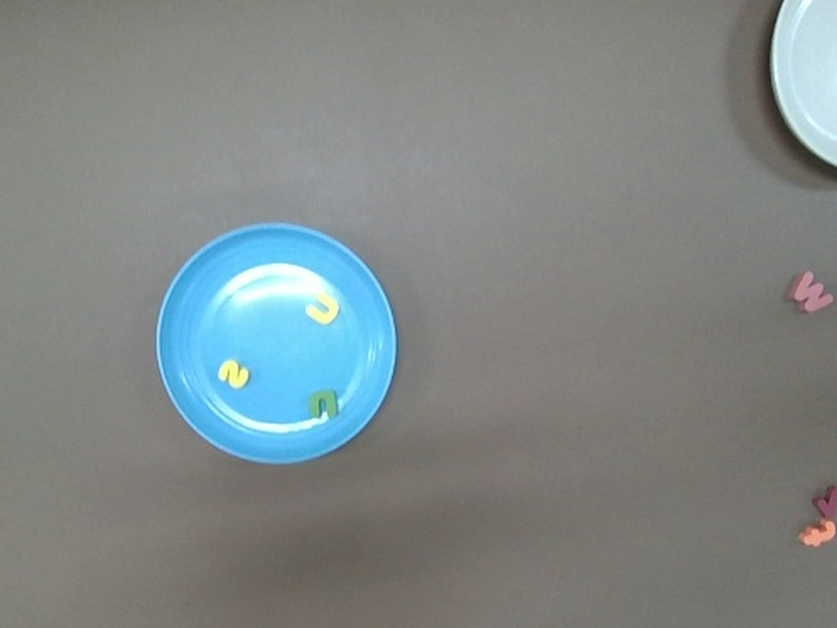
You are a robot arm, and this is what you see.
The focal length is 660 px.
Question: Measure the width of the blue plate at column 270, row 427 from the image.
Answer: Something like 7.9 inches.

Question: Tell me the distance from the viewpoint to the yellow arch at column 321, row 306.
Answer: I'd estimate 21.7 inches.

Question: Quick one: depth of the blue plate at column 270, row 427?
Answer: Its depth is about 22.2 inches.

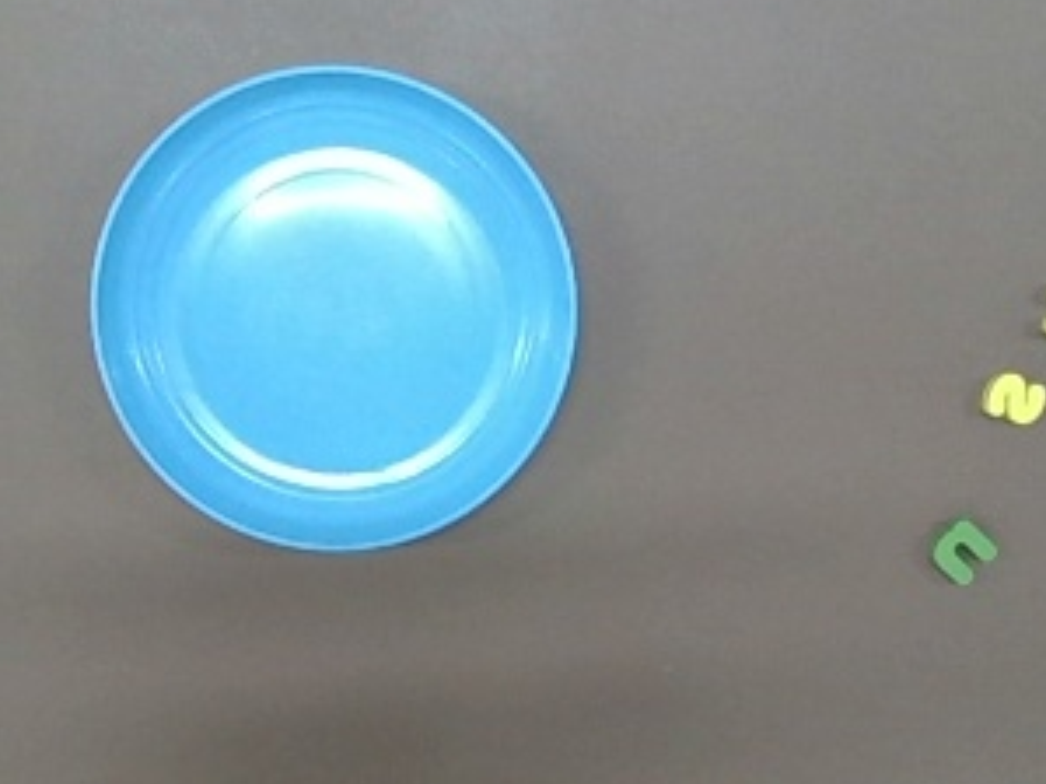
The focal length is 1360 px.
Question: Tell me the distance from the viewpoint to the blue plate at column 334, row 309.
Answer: I'd estimate 22.4 inches.

